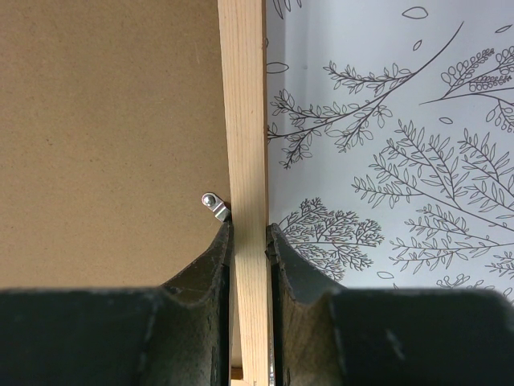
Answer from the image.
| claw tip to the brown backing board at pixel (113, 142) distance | 75 mm. |
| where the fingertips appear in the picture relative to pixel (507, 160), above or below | Below. |
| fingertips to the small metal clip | 24 mm. |
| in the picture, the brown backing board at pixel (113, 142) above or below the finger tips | Above. |
